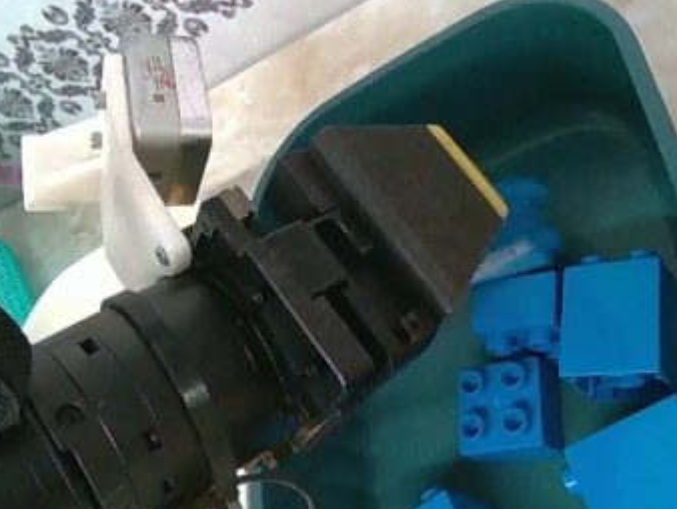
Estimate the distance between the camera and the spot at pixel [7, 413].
163mm
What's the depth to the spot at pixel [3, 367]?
155mm
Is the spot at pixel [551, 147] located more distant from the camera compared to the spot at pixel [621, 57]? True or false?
true
